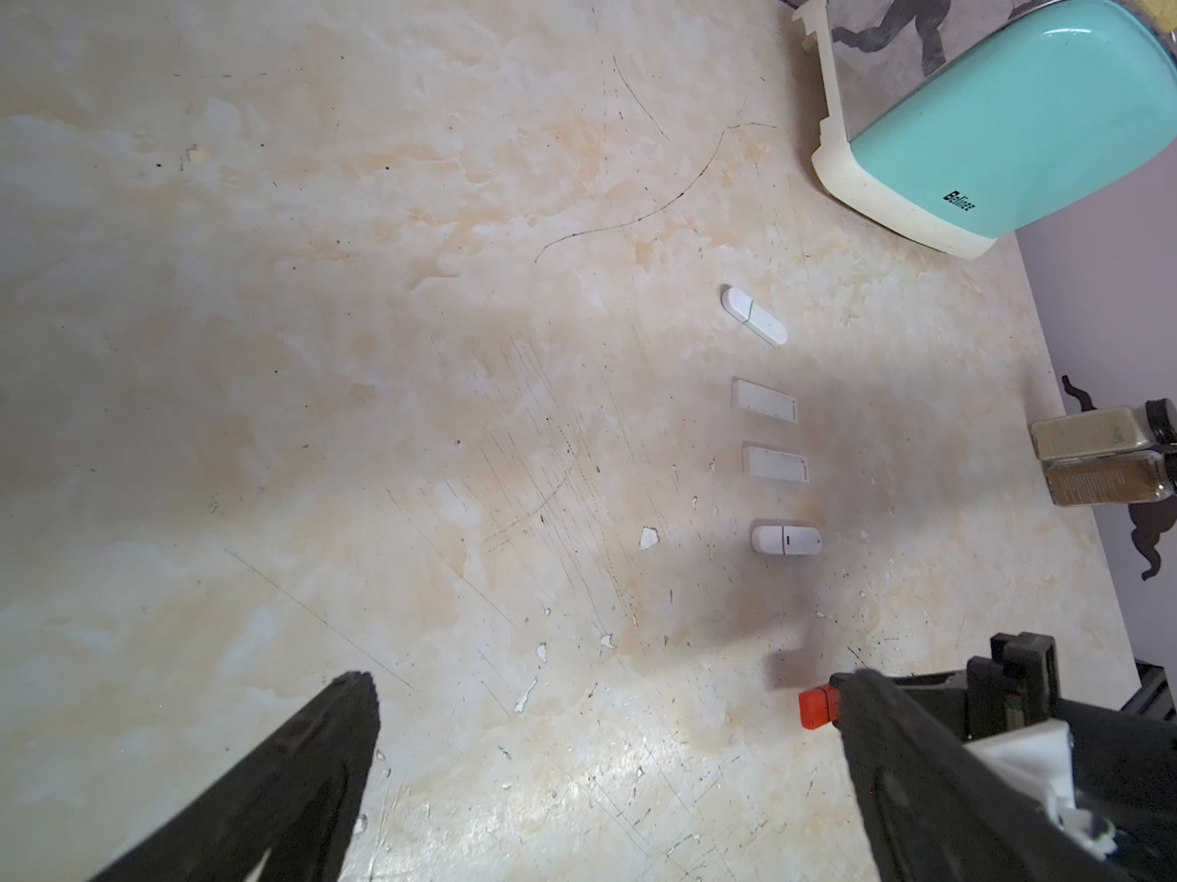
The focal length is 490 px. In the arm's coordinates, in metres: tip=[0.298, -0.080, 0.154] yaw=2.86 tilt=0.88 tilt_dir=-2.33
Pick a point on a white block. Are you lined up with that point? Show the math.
White block: at (756, 399)
Where the gripper would land if it went straight down: (445, 633)
Gap right in the picture ≈ 0.194 m
Gap up in the picture ≈ 0.130 m
Picture right, in the arm's axes = (cos(yaw), sin(yaw)) = (cos(2.86), sin(2.86)) = (-0.961, 0.278)
Picture up, in the arm's axes = (-sin(yaw), cos(yaw)) = (-0.278, -0.961)
Move = gap right × picture right + gap up × picture up = 0.194 × (-0.961, 0.278) + 0.130 × (-0.278, -0.961) = (-0.223, -0.071) m
Goal = tip + move = (0.298, -0.080) + (-0.223, -0.071) = (0.075, -0.151) m
Distance to move = √((-0.223)² + (-0.071)²) = 0.234 m
Lined up (within 0.02 m)? 0.234 ≥ 0.02, so no
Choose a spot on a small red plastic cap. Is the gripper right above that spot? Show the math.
Small red plastic cap: at (820, 703)
Where the gripper would land if it went straight down: (445, 633)
Gap right in the picture ≈ 0.207 m
Gap up in the picture ≈ -0.043 m
Picture right, in the arm's axes = (cos(yaw), sin(yaw)) = (cos(2.86), sin(2.86)) = (-0.961, 0.278)
Picture up, in the arm's axes = (-sin(yaw), cos(yaw)) = (-0.278, -0.961)
Move = gap right × picture right + gap up × picture up = 0.207 × (-0.961, 0.278) + (-0.043) × (-0.278, -0.961) = (-0.187, 0.099) m
Goal = tip + move = (0.298, -0.080) + (-0.187, 0.099) = (0.111, 0.019) m
Distance to move = √((-0.187)² + 0.099²) = 0.212 m
Lined up (within 0.02 m)? 0.212 ≥ 0.02, so no
